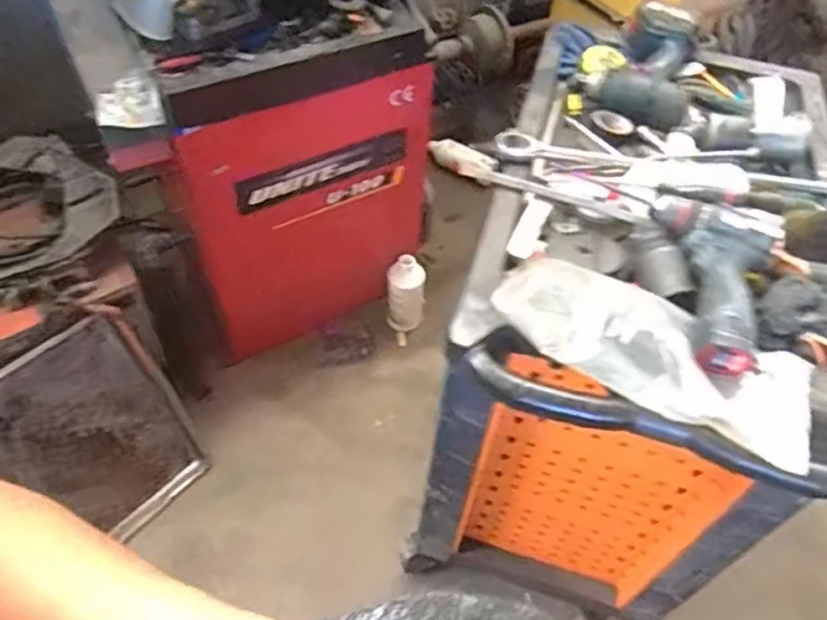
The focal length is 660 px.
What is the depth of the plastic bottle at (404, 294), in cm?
181.4
